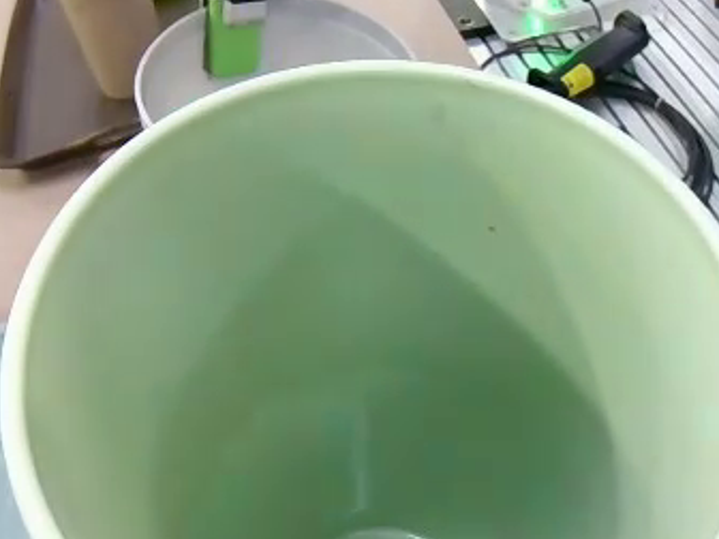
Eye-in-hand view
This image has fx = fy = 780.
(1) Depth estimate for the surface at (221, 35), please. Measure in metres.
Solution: 0.314 metres.
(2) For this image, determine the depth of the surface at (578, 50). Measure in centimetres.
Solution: 83.6 centimetres.
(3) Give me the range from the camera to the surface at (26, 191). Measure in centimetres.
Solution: 63.5 centimetres.
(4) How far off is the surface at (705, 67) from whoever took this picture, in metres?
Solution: 0.881 metres.
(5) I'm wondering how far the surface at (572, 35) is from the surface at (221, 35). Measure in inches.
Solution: 28.7 inches.
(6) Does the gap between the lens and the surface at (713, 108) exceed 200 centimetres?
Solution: No.
